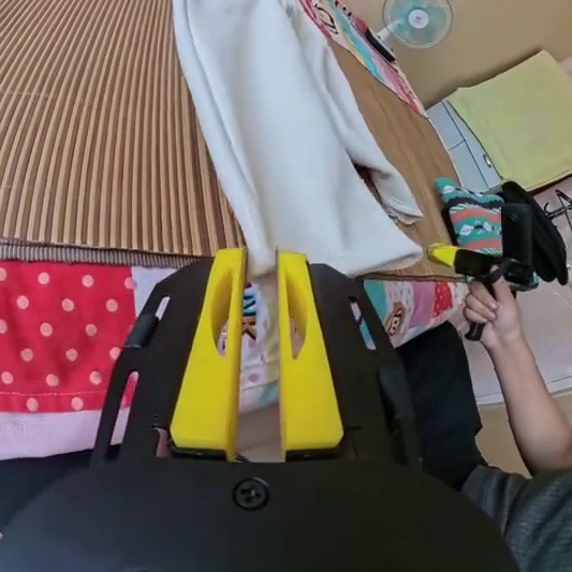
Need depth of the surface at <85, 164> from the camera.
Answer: 20.7 cm.
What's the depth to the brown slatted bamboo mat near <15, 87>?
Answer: 16.8 cm.
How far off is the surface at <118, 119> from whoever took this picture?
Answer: 23.8 cm.
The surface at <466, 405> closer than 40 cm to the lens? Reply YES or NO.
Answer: NO.
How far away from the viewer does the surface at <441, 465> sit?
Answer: 47.2 cm.
